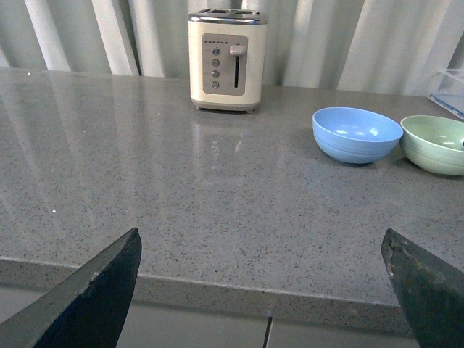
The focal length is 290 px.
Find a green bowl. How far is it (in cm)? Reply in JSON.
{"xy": [428, 151], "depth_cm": 39.9}
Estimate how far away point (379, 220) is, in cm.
33.4
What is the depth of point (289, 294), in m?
0.249
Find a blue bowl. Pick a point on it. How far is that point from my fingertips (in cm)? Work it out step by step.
Where the fingertips would meet: pixel (257, 239), depth ≈ 10.2 cm
Blue bowl: pixel (353, 127), depth ≈ 49.9 cm
Forward = object depth − fingertip depth = 49.9 − 10.2 = 39.7 cm
Right of the fingertips ≈ 20.1 cm
Down from the fingertips ≈ -11.0 cm
Distance = √(forward² + right² + down²) = √(39.7² + 20.1² + (-11.0)²) = 45.8 cm
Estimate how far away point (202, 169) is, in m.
0.418
